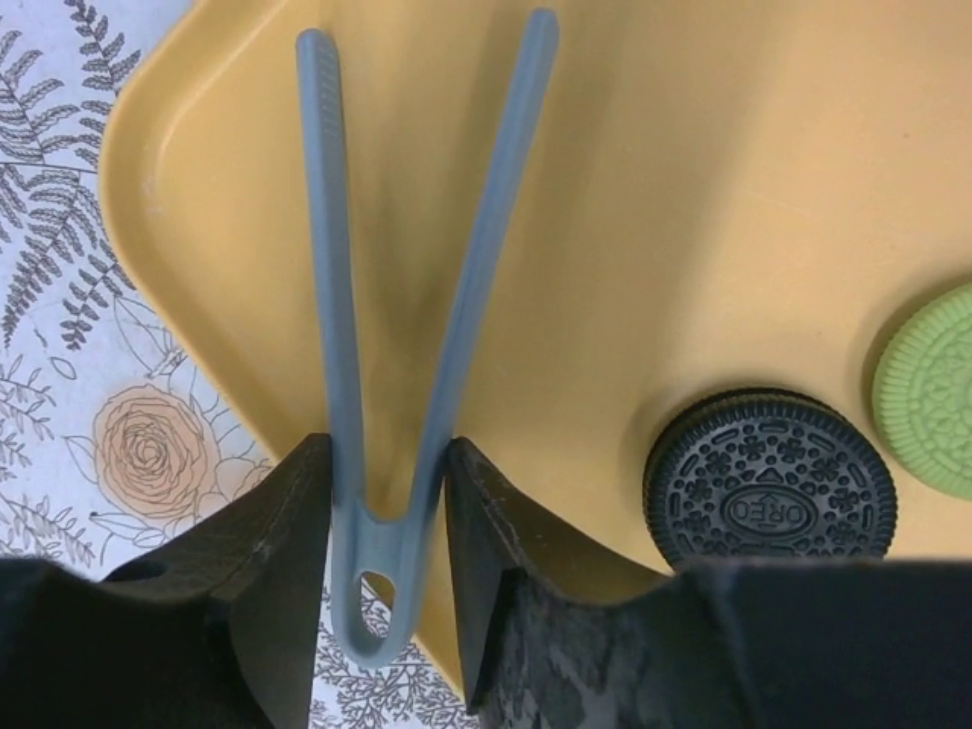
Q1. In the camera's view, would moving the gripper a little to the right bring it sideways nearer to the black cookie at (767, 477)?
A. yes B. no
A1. A

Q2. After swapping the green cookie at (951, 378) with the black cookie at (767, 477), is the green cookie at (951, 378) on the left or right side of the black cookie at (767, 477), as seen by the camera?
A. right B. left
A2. B

